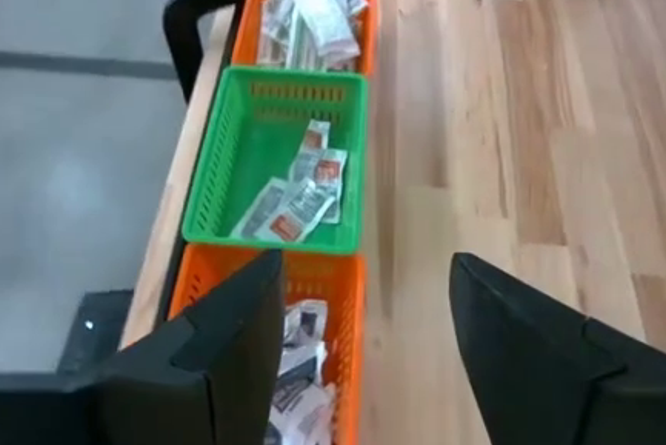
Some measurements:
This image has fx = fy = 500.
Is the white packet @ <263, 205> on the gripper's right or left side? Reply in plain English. With respect to the fingers, the white packet @ <263, 205> is located on the left.
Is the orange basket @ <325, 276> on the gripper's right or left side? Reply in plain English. With respect to the fingers, the orange basket @ <325, 276> is located on the left.
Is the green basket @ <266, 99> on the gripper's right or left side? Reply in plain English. With respect to the fingers, the green basket @ <266, 99> is located on the left.
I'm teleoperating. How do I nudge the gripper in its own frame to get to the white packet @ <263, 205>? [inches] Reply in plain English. In the gripper's frame, the offset from the fingertips to the white packet @ <263, 205> is 2.5 inches left, 3.3 inches down and 10.2 inches forward.
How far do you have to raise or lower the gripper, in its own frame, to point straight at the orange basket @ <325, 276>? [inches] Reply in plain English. In the end effector's frame, the vertical correction needed to align with the orange basket @ <325, 276> is 4.3 inches down.
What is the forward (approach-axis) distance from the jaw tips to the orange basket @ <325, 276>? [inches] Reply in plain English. Along the tool axis, the orange basket @ <325, 276> sits beyond the tool tip by 7.7 inches.
